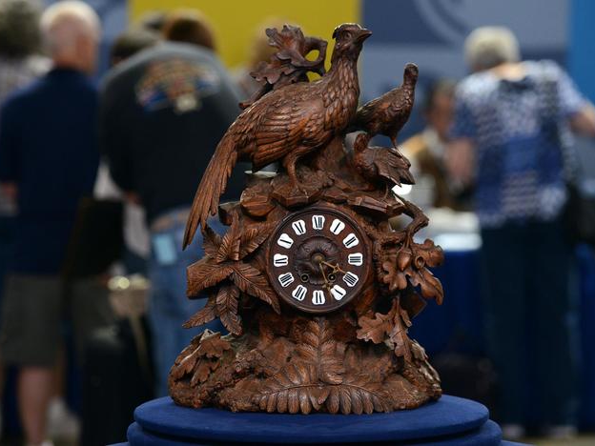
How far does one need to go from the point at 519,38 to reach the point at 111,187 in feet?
15.5

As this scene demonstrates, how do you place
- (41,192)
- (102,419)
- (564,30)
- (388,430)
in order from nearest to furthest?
(388,430) → (102,419) → (41,192) → (564,30)

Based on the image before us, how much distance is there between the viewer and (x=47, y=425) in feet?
33.0

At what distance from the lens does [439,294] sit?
4.90 m

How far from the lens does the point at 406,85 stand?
497 cm

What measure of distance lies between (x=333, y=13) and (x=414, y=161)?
3.74ft

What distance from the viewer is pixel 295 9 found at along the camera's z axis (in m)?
13.4

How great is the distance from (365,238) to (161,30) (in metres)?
5.02

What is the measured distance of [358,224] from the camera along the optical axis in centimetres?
479

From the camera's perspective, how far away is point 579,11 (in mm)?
13667

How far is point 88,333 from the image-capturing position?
9.60m

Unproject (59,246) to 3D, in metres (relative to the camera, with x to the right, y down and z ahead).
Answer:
(-1.00, 0.10, 9.59)

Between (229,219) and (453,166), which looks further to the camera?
(453,166)

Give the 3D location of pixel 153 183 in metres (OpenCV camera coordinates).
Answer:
(-0.49, -0.13, 7.63)

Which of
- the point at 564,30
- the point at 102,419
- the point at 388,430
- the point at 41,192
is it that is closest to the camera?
the point at 388,430

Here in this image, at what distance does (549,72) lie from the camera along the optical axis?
999cm

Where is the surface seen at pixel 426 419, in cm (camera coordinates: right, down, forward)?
(25, 39, 447)

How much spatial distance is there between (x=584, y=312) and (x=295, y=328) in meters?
6.18

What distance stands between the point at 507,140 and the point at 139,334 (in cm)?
263

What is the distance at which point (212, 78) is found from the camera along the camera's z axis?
7643 mm

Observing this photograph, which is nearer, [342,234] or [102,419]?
[342,234]

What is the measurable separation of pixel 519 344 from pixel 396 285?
18.5 ft

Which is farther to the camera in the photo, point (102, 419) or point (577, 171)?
point (577, 171)
